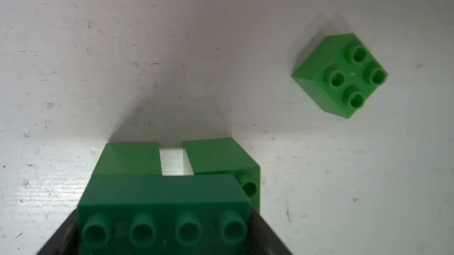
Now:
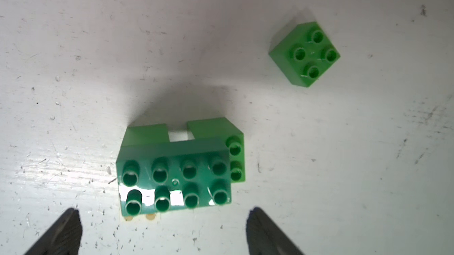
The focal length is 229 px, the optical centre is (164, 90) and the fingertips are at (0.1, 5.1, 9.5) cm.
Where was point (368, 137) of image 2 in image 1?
[422, 165]
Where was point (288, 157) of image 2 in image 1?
[324, 199]
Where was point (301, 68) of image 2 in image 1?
[340, 95]
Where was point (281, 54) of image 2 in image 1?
[310, 79]
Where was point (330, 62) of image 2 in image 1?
[376, 84]
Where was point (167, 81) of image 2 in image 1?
[165, 123]
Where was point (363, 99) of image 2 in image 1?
[413, 121]
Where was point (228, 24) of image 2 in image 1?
[238, 45]
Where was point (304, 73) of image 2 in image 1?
[343, 101]
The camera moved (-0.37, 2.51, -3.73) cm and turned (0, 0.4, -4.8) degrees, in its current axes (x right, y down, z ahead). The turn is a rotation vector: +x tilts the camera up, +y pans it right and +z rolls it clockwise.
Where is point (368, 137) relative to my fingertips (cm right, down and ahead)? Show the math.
Same point in image 1: (422, 165)
Lens distortion: small
Without the rotation = (422, 165) rotated by (0, -0.4, 4.8) degrees = (411, 186)
Parallax in y = 186 − 137 = 49 px
Pixels from centre = 186 − 90 = 96 px
Depth = (focal length × move down − pixels from centre × move ahead) ÷ parallax = (229 × 2.51 − 96 × (-3.73)) ÷ 49 = (574.79 − (-358.08)) ÷ 49 = 932.87 ÷ 49 = 19.0 cm
Right of the camera ≈ 17.0 cm
Down from the camera ≈ 3.7 cm
Offset = (right, down, depth) − fingertips = (17.0, 3.7, 19.0) − (0.1, 5.1, 9.5) = (16.9, -1.4, 9.5) cm
Between the fingers? no
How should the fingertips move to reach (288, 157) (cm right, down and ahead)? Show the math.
Same point in image 1: (324, 199)
Lens distortion: small
Without the rotation = (324, 199) rotated by (0, -0.4, 4.8) degrees = (312, 211)
Parallax in y = 211 − 157 = 54 px
Pixels from centre = 211 − 90 = 121 px
Depth = (focal length × move down − pixels from centre × move ahead) ÷ parallax = (229 × 2.51 − 121 × (-3.73)) ÷ 54 = (574.79 − (-451.33)) ÷ 54 = 1026.12 ÷ 54 = 19.0 cm
Right of the camera ≈ 10.2 cm
Down from the camera ≈ 5.3 cm
Offset = (right, down, depth) − fingertips = (10.2, 5.3, 19.0) − (0.1, 5.1, 9.5) = (10.1, 0.2, 9.5) cm
Between the fingers? no
